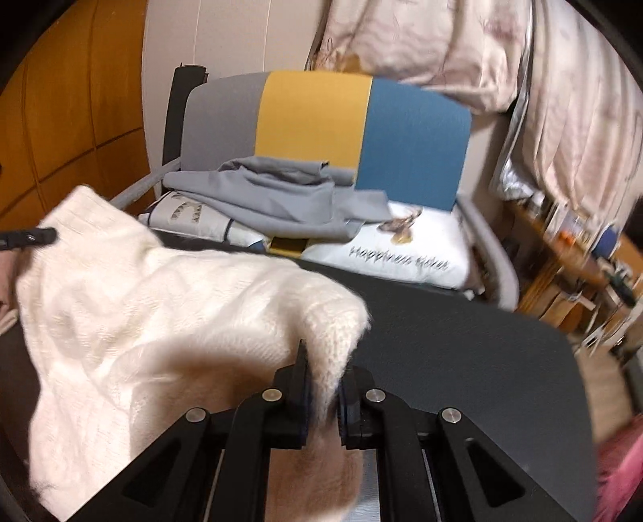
the spot at pixel 506,189 camera depth = 81.7 cm
the spot at pixel 452,331 camera depth = 33.5 cm
the spot at pixel 375,290 camera depth = 38.6 cm
the spot at pixel 190,361 camera depth = 14.9 cm
the spot at pixel 336,81 camera depth = 65.2 cm
the spot at pixel 201,180 camera depth = 73.1 cm
the spot at pixel 256,149 distance to camera = 79.0 cm
3D dist the spot at pixel 190,361 to the spot at pixel 506,189 = 122.4 cm
